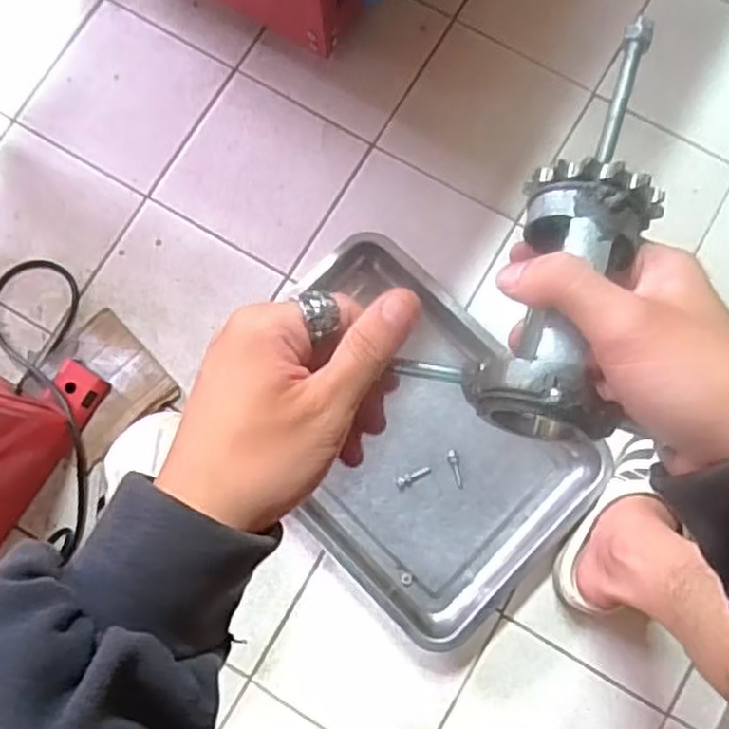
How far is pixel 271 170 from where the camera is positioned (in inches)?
37.47

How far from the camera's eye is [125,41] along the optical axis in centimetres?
100.7

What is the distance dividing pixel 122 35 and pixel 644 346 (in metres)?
0.97

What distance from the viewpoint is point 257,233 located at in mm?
931

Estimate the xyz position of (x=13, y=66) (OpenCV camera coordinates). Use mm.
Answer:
(-469, -398, 998)

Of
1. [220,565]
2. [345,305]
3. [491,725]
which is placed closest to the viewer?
[220,565]

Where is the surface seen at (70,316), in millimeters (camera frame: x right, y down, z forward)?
(-359, -59, 912)

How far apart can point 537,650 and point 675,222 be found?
1.800 ft

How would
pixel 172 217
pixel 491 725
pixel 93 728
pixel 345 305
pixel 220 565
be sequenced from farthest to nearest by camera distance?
pixel 172 217 > pixel 491 725 > pixel 345 305 > pixel 220 565 > pixel 93 728

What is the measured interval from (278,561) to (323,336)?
0.59 metres

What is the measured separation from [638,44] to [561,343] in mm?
163

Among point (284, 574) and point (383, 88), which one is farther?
point (383, 88)

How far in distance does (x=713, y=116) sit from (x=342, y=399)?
2.912ft

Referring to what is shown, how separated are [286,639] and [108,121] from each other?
685mm

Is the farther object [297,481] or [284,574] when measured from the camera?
[284,574]

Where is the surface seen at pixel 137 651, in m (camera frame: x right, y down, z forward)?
(-0.072, 0.091, 0.237)

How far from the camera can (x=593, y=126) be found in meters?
0.96

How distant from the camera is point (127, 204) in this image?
0.94 m

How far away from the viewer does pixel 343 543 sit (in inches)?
32.70

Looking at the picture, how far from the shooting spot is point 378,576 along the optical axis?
83.0 centimetres

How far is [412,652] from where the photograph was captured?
32.43 inches

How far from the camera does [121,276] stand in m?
0.92

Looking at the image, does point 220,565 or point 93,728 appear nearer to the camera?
point 93,728
